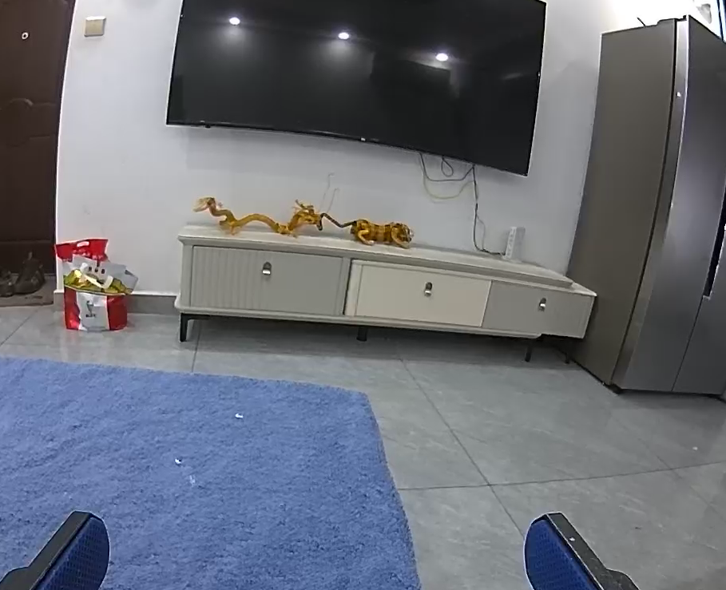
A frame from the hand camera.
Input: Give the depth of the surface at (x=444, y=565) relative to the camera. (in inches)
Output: 34.5 inches
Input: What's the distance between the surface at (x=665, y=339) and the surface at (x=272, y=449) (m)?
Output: 2.103 metres
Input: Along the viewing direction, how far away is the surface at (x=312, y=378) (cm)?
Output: 164.8 centimetres
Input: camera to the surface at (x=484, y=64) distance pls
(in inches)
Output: 77.0 inches
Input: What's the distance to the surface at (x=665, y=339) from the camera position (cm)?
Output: 192.5 centimetres
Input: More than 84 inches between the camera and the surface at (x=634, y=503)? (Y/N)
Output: N
